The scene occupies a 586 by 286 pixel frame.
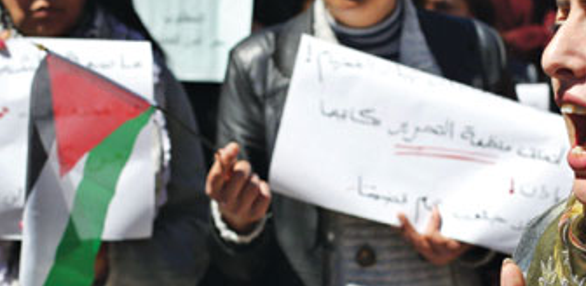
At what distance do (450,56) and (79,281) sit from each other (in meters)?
1.16

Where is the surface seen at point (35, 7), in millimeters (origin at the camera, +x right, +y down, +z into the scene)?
(-705, -370, 3698)

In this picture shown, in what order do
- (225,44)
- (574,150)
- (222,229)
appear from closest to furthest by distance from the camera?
1. (574,150)
2. (222,229)
3. (225,44)

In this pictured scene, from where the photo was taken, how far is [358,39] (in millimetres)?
3612

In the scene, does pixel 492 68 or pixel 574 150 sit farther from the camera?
pixel 492 68

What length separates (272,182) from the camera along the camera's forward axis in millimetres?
3371

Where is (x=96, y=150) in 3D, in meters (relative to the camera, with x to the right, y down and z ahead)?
(-0.51, 0.02, 3.47)

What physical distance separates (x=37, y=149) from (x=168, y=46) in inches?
43.7

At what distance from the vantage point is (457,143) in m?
3.46

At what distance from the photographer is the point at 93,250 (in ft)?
11.3

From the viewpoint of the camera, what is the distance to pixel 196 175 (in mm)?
3694

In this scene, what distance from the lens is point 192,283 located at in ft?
11.8

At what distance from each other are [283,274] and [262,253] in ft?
0.25

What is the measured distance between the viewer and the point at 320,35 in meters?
3.59

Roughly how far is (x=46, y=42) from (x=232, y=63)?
1.67 feet

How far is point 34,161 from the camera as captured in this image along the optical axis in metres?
3.47

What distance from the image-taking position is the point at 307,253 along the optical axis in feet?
11.1

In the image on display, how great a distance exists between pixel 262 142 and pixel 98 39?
0.58m

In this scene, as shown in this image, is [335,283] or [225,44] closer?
[335,283]

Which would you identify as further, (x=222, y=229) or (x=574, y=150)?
(x=222, y=229)

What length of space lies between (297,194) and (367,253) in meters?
0.24

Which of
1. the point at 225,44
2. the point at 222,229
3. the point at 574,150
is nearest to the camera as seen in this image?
the point at 574,150

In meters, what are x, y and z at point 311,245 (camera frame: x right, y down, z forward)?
(0.05, 0.26, 3.39)
